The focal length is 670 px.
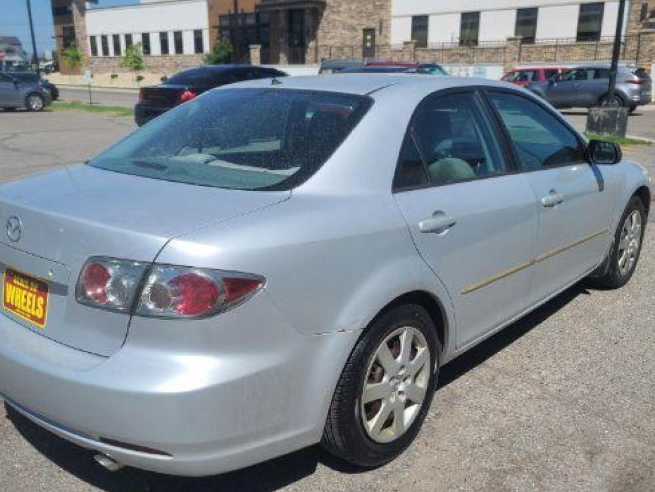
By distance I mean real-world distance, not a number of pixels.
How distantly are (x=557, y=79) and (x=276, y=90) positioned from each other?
76.8 feet

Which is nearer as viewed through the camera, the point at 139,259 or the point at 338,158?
the point at 139,259

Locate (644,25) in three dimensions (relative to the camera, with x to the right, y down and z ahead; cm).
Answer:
(1629, -1129, 3474)

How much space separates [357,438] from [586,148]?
2.68 meters

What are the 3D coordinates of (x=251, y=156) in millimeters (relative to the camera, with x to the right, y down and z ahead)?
(-335, -396, 2952)

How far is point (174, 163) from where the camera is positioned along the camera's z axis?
9.85ft

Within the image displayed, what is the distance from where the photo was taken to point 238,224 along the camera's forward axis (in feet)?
7.46

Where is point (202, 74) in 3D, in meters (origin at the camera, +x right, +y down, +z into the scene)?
(-2.64, -3.61, 14.07)

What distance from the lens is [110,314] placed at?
7.28 ft

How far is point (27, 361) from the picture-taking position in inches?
94.7

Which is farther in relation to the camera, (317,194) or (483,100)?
(483,100)

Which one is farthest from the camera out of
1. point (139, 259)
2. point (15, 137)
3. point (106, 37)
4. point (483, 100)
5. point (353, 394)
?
point (106, 37)

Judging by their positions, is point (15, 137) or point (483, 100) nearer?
point (483, 100)

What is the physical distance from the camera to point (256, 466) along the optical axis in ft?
9.43

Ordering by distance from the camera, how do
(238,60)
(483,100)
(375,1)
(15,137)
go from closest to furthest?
(483,100)
(15,137)
(375,1)
(238,60)

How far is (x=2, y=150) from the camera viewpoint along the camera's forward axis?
12.4 metres

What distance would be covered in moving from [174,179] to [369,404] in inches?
48.7

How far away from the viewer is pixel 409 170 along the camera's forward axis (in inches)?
115

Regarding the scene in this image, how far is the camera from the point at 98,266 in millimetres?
2245

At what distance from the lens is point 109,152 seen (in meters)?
3.40

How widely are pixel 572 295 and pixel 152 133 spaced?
10.7 ft

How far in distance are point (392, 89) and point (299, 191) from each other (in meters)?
0.93

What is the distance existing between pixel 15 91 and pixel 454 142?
2171 centimetres
